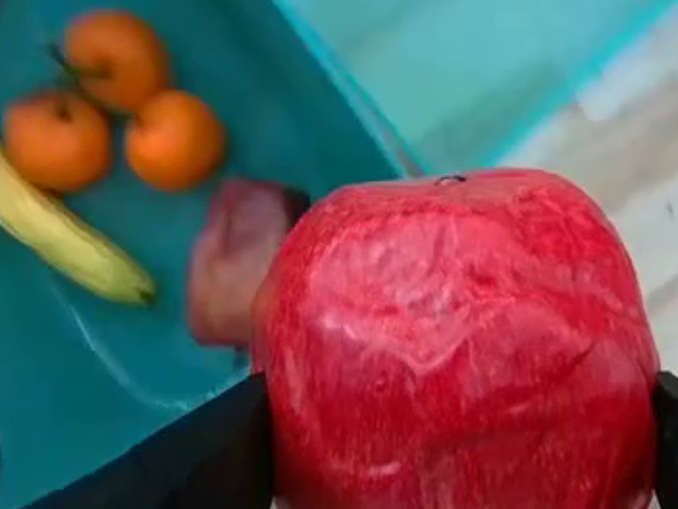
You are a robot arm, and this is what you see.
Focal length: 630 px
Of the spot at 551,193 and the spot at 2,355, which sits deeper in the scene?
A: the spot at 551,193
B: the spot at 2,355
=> B: the spot at 2,355
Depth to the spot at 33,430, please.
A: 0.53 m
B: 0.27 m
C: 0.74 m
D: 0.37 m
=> B: 0.27 m
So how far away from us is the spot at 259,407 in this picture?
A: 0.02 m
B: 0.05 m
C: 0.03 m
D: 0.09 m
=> D: 0.09 m
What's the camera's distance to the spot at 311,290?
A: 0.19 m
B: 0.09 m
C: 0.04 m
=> B: 0.09 m
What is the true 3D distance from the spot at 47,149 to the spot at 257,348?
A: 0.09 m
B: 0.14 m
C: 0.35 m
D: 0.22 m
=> D: 0.22 m
